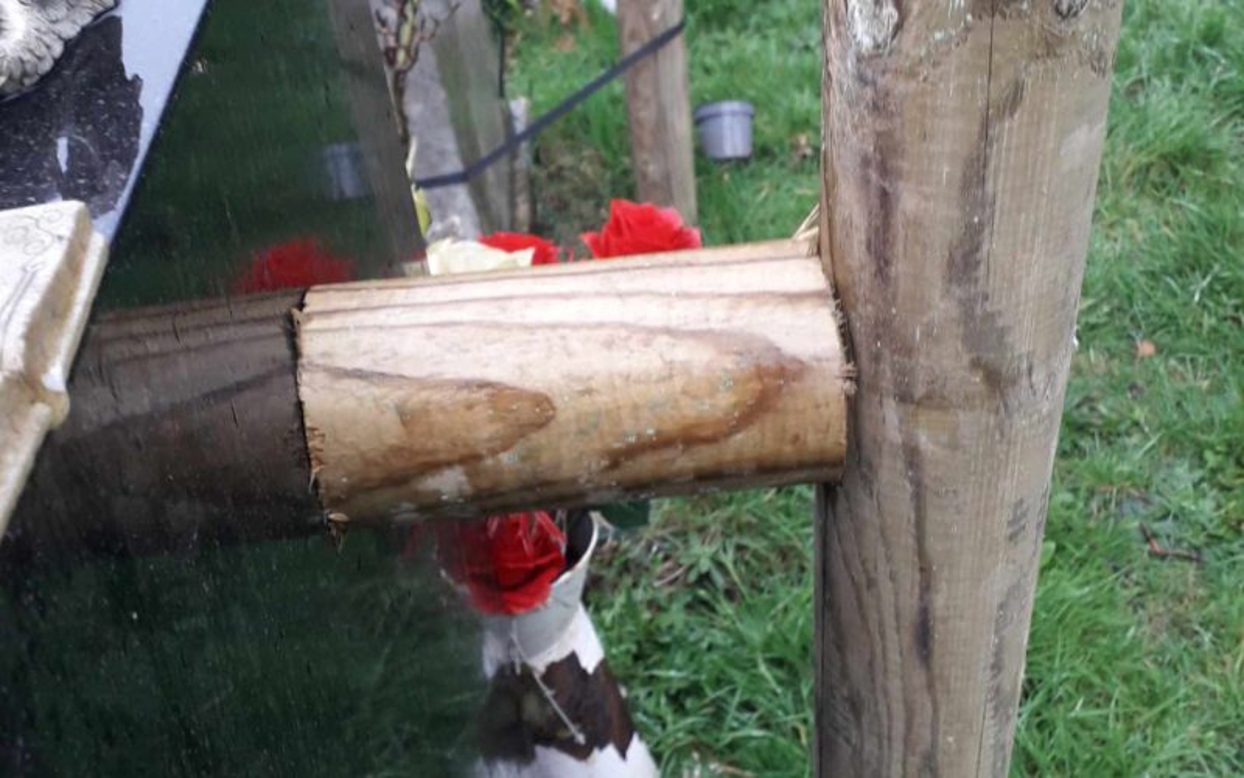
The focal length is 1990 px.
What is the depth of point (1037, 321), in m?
0.893
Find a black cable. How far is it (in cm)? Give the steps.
Location: (552, 112)
Edge pixels: (419, 187), (686, 25)
Apparent size = √((686 - 419)² + (187 - 25)²) = 312 px
Real size ≈ 30.3 cm
Depth = focal length × real size / apparent size = 1990 × 30.3 / 312 = 193.3 cm
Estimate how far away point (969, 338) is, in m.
0.893
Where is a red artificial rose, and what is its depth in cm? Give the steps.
Location: (504, 559)
Edge pixels: (439, 553), (565, 565)
Apparent size = √((565 - 439)² + (565 - 553)²) = 127 px
Real size ≈ 8.2 cm
Depth = focal length × real size / apparent size = 1990 × 8.2 / 127 = 128.5 cm
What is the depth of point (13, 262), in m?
0.736
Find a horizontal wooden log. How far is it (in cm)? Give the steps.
Location: (573, 381)
Edge pixels: (302, 405), (843, 363)
Apparent size = √((843 - 302)² + (405 - 363)²) = 543 px
Real size ≈ 24.4 cm
Depth = focal length × real size / apparent size = 1990 × 24.4 / 543 = 89.4 cm
